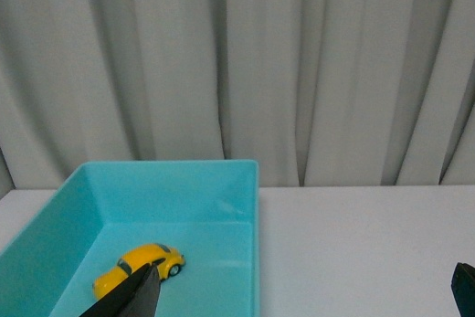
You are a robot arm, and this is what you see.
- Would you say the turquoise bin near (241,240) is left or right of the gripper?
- left
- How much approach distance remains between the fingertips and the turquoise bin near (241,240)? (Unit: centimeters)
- 32.0 cm
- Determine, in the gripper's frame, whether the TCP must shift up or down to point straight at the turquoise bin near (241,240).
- down
